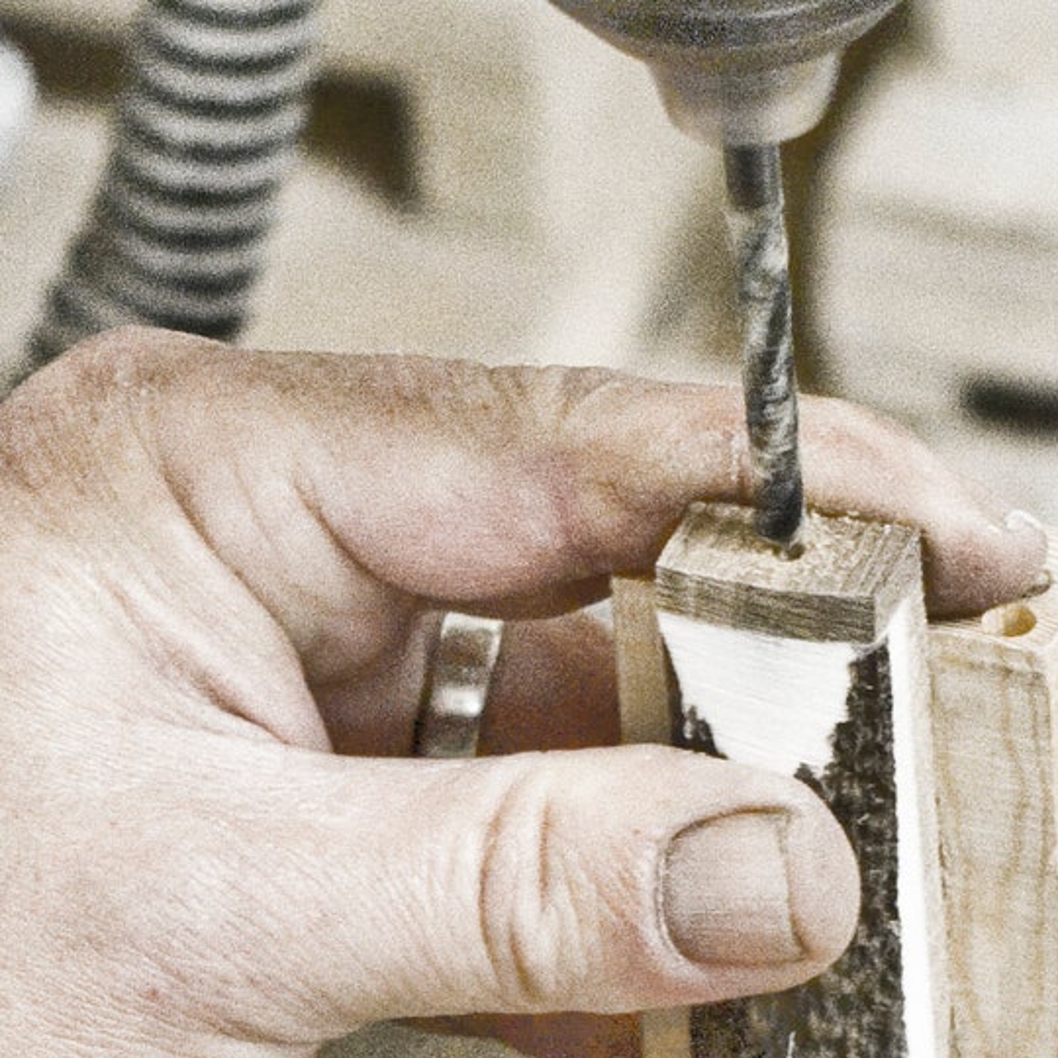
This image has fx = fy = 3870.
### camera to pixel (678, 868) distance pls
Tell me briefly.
Somewhere near 403 millimetres.

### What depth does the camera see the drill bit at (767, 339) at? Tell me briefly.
It's 385 millimetres away.

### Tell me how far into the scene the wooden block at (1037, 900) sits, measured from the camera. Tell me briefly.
Somewhere near 418 millimetres.

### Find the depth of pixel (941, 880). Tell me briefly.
Pixel (941, 880) sits about 416 millimetres away.

